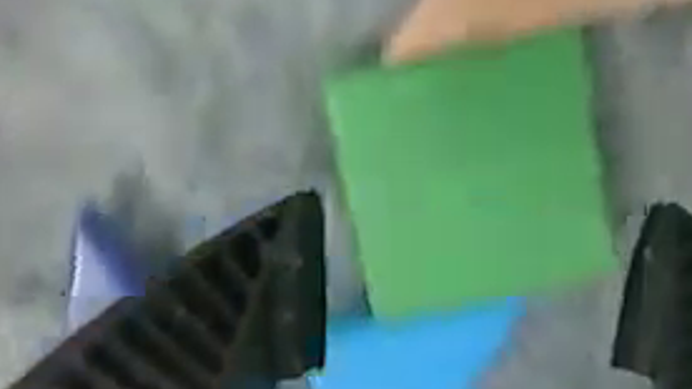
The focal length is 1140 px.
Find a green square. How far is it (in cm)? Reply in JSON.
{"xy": [467, 154], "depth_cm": 16.0}
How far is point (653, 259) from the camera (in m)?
0.117
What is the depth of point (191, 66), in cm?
16.5
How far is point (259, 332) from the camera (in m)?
0.110
